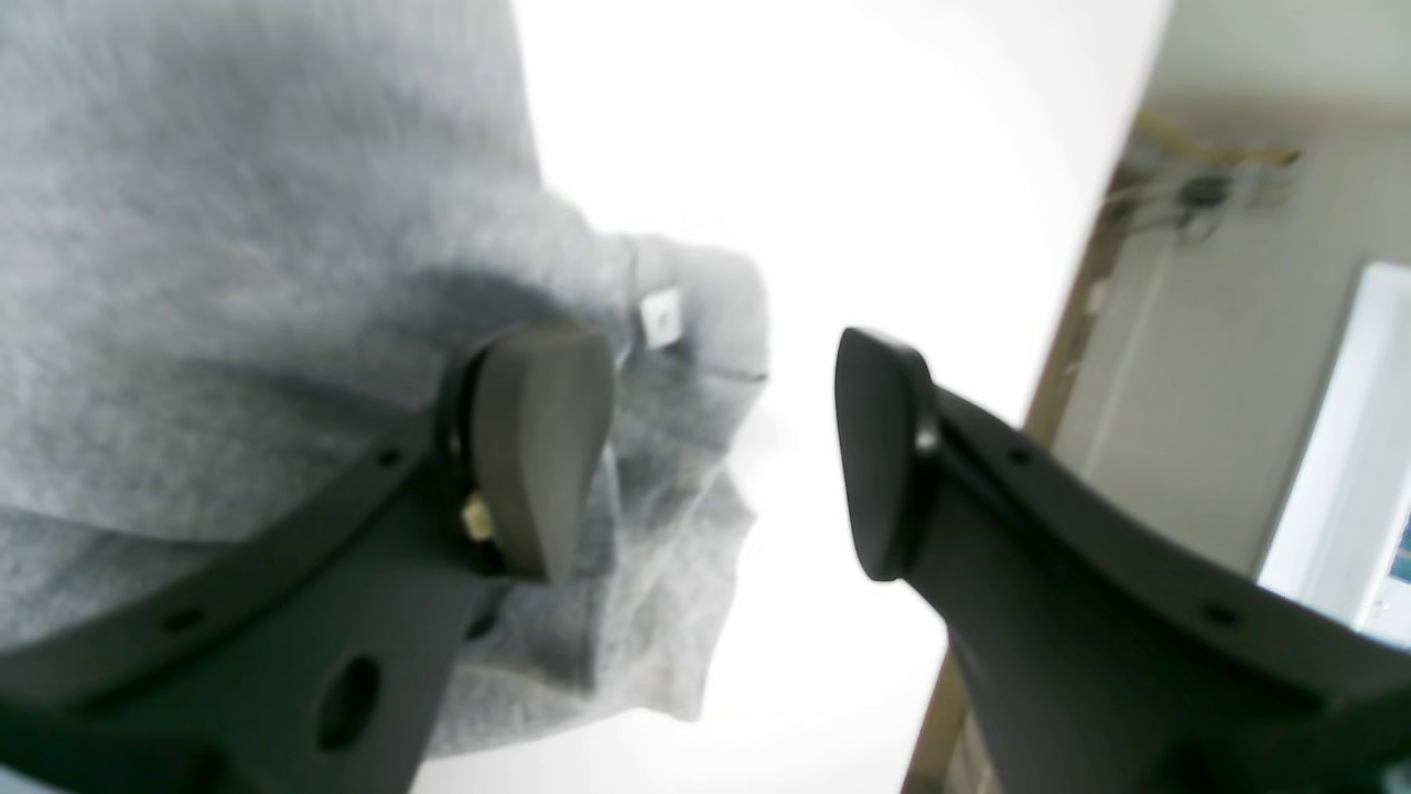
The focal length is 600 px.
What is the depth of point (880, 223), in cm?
22.1
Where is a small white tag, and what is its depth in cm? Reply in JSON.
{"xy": [661, 314], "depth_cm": 18.0}
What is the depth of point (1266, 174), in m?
1.346
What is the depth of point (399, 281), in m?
0.151
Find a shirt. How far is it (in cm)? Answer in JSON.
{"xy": [219, 220], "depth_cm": 13.4}
